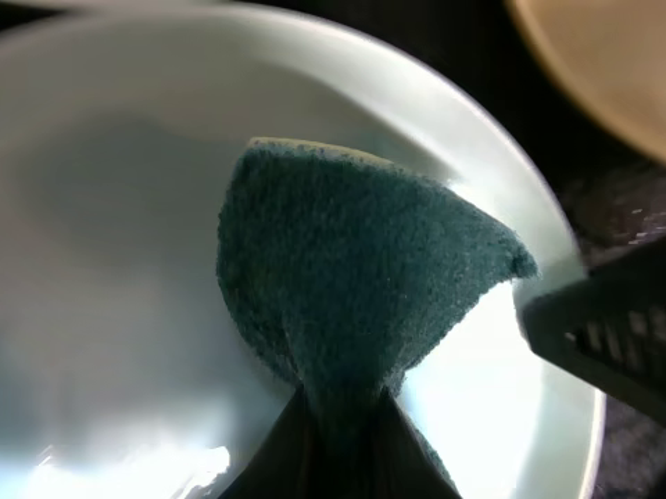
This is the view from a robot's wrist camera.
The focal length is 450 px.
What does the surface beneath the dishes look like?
It is a dark surface, nearly black, with a mottled, shiny look in places.
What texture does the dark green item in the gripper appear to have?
It looks fuzzy and rough, like a scrubbing pad or a towel.
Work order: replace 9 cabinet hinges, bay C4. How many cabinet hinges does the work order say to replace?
The work order says to replace 9 cabinet hinges.
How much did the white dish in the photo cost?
The photo can't show what the white dish cost, so I can't tell.
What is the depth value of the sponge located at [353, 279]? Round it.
The depth is 9 centimeters.
